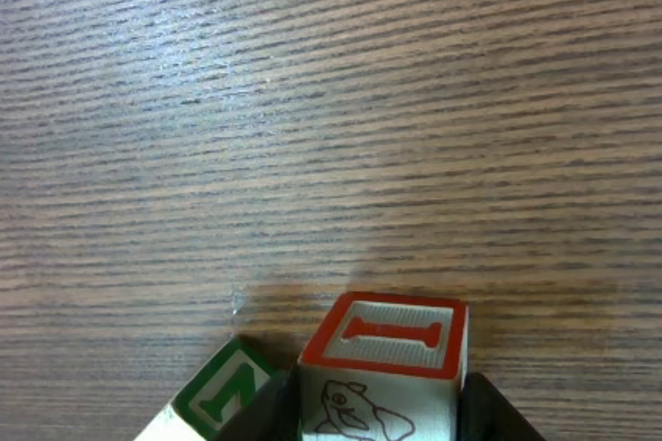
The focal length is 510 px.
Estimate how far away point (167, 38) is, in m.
0.113
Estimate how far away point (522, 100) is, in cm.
10.0
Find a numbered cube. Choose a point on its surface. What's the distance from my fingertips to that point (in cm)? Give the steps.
Where the fingertips would meet: at (379, 395), depth ≈ 9.5 cm
Numbered cube: at (382, 362), depth ≈ 9.2 cm
Ahead = object depth - fingertip depth = 9.2 - 9.5 = -0.3 cm
Right of the fingertips ≈ 0.1 cm
Down from the fingertips ≈ -0.7 cm
Distance = √(ahead² + right² + down²) = √((-0.3)² + 0.1² + (-0.7)²) = 0.8 cm
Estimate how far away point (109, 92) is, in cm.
12.0
